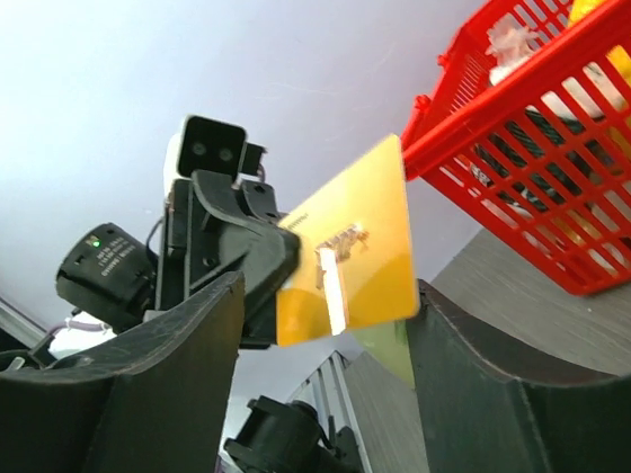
distance camera to the credit card located at 348,253 = 15.0 cm.
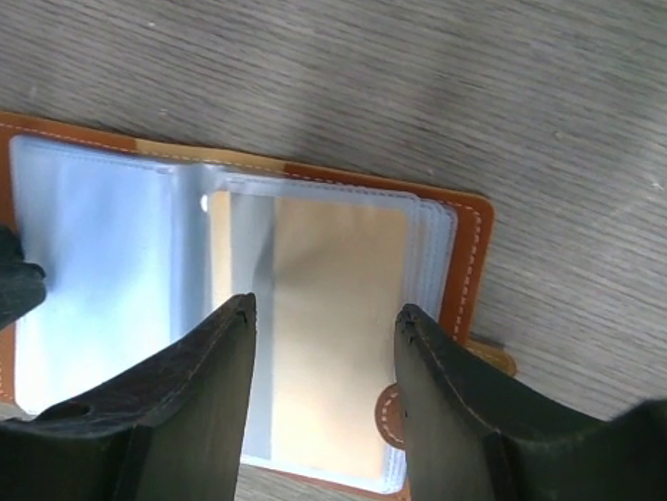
distance camera to the point at 289,84 = 15.1 cm.
